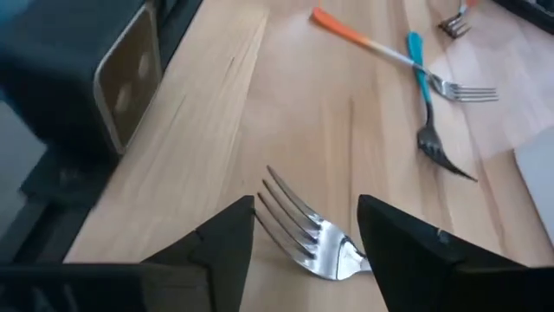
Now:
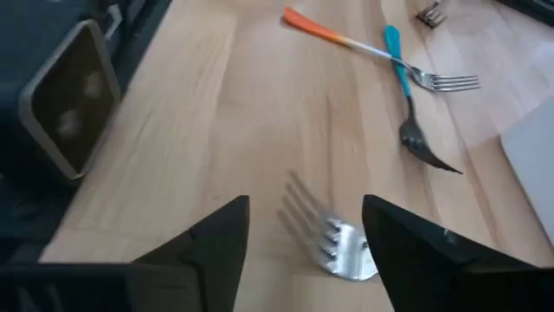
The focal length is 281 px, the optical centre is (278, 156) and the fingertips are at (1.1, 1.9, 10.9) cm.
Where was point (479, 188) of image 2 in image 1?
[490, 196]
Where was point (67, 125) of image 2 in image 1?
[121, 99]
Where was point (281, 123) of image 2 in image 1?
[306, 120]
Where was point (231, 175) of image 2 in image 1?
[257, 164]
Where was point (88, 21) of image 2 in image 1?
[147, 4]
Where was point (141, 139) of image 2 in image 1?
[176, 120]
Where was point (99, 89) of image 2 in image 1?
[146, 68]
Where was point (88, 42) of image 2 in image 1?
[146, 24]
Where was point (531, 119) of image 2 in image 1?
[545, 136]
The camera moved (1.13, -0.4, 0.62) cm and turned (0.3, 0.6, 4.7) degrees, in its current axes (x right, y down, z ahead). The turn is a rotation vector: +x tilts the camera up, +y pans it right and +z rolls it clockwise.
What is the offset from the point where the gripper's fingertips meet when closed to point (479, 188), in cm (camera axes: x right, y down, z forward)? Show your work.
In image 1: (490, 196)
Lens distortion: small
With the camera's turn undone = (490, 196) rotated by (-0.3, -0.6, -4.7) degrees = (488, 180)
Parallax in x = 488 − 479 = 9 px, too small to triangulate
Estimated depth ≈ 19.1 cm
Right of the camera = (x − centre x) × depth / focal length = (479 − 278) × 19.1 / 281 = 13.7 cm
Down from the camera = (y − centre y) × depth / focal length = (188 − 156) × 19.1 / 281 = 2.2 cm
From the fingertips = (right, down, depth) − fingertips = (13.7, 2.2, 19.1) − (1.1, 1.9, 10.9) = (12.6, 0.3, 8.2) cm
Would closing now pinch that exact spot? no
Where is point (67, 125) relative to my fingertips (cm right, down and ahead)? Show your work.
In image 1: (121, 99)
Lens distortion: small
With the camera's turn undone = (121, 99) rotated by (-0.3, -0.6, -4.7) degrees = (113, 113)
Parallax in x = 113 − 67 = 46 px
Pixels from centre = 113 − 278 = -165 px
Depth = (focal length × move right − pixels from centre × move ahead) / parallax = (281 × 1.13 − (-165) × 0.62) / 46 = (317.53 − (-102.3)) / 46 = 419.83 / 46 = 9.1 cm
Right of the camera = (x − centre x) × depth / focal length = (67 − 278) × 9.1 / 281 = -6.8 cm
Down from the camera = (y − centre y) × depth / focal length = (125 − 156) × 9.1 / 281 = -1.0 cm
From the fingertips = (right, down, depth) − fingertips = (-6.8, -1.0, 9.1) − (1.1, 1.9, 10.9) = (-7.9, -2.9, -1.8) cm
Would closing now pinch that exact spot? no
